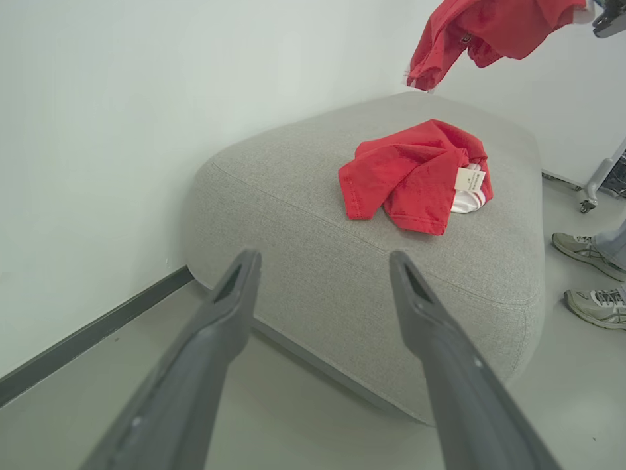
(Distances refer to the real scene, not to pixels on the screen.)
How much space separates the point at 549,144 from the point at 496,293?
5.061 feet

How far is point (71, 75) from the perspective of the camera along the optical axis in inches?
14.43

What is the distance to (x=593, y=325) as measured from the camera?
2.752 ft

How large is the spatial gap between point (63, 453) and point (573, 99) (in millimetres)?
1991

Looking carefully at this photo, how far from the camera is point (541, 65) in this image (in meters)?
1.365

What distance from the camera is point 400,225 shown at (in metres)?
0.409

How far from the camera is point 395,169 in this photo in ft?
1.314

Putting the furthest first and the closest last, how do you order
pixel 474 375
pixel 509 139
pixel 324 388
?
pixel 509 139, pixel 324 388, pixel 474 375

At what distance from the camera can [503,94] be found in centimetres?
147.8

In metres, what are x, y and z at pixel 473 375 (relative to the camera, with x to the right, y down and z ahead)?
(0.040, 0.035, 0.077)

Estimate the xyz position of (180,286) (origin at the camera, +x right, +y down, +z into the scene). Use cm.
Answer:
(-28.2, 11.1, 68.9)

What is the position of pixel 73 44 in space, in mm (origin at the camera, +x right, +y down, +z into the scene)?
(-262, -208, 354)

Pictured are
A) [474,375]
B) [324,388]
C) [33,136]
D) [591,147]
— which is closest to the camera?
[474,375]

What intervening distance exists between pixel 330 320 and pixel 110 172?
0.376 meters

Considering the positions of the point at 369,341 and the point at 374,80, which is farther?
the point at 374,80

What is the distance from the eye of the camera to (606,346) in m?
0.782

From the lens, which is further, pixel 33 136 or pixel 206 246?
pixel 206 246

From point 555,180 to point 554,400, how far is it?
54.56 inches

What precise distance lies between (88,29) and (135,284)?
1.352ft

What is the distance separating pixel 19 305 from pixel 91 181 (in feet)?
0.651

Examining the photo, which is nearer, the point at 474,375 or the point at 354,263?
the point at 474,375

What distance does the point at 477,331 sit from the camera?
36.4 cm

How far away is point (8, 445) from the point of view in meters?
0.417
